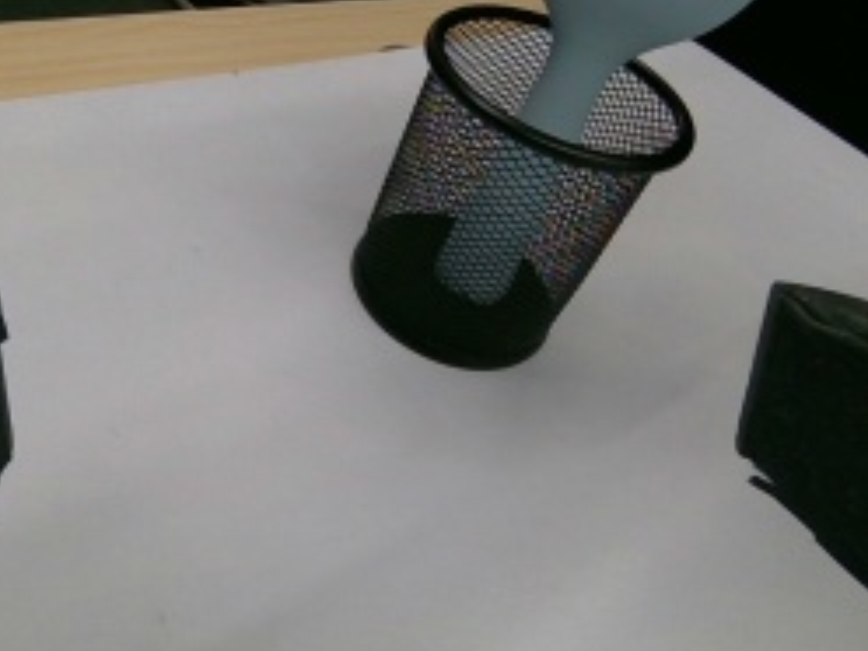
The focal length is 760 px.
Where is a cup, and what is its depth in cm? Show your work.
Position in the image: (519, 204)
Edges: (400, 144), (604, 246)
Span in the image = √((604 − 400)² + (246 − 144)²) = 228 px
True span ≈ 7.4 cm
Depth = focal length × true span ÷ span in the image = 760 × 7.4 ÷ 228 = 24.7 cm
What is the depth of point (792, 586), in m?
0.250
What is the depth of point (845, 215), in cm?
44.6
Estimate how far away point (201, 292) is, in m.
0.275
